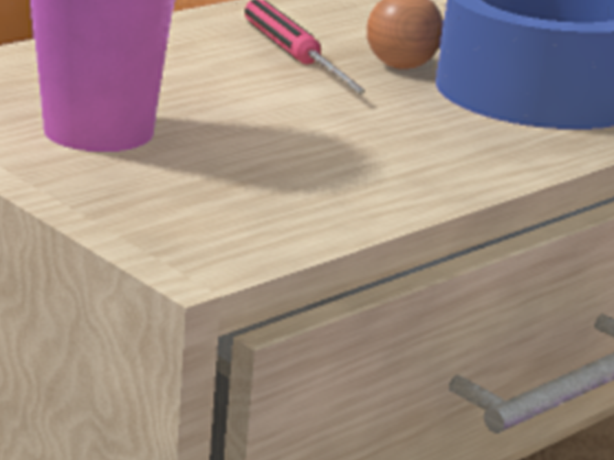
[INFO] direct distance the ball at [406, 29]–the screwdriver at [291, 38]: 0.061 m
[INFO] the cup at [102, 7] or the ball at [406, 29] nearer camera: the cup
[INFO] farther from viewpoint pixel [472, 302] vs the screwdriver at [291, 38]: the screwdriver at [291, 38]
[INFO] depth reading for pixel [205, 285]: 0.576 m
[INFO] nearer to lens (pixel [458, 100] / pixel [36, 174]): pixel [36, 174]
